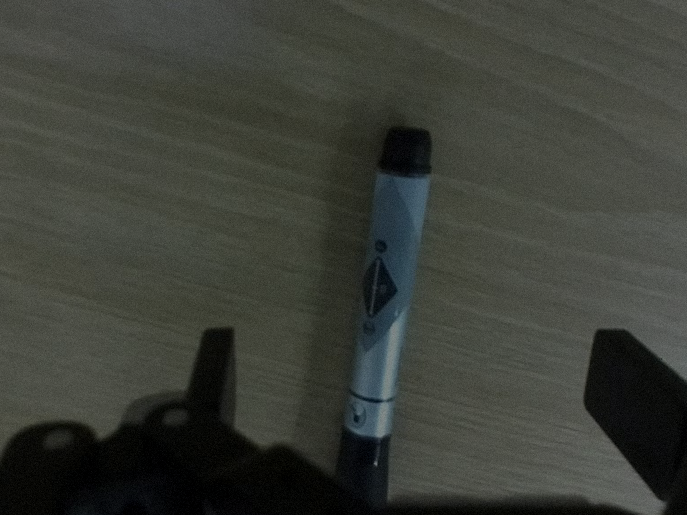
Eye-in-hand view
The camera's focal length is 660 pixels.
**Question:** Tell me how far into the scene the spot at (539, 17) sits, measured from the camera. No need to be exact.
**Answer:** About 0.20 m

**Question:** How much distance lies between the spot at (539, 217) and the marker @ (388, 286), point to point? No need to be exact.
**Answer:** About 0.06 m

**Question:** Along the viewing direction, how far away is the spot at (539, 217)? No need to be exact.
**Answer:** About 0.22 m

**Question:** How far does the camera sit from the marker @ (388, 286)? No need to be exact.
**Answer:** About 0.20 m

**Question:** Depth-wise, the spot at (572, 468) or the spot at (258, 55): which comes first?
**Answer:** The spot at (258, 55)

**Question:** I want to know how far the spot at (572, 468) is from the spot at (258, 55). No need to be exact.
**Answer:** About 0.18 m

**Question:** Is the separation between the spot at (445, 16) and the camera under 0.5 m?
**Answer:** Yes

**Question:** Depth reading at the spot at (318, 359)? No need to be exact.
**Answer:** About 0.22 m

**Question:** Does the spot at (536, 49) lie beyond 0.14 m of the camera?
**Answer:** Yes

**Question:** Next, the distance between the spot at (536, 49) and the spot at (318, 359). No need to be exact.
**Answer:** About 0.12 m

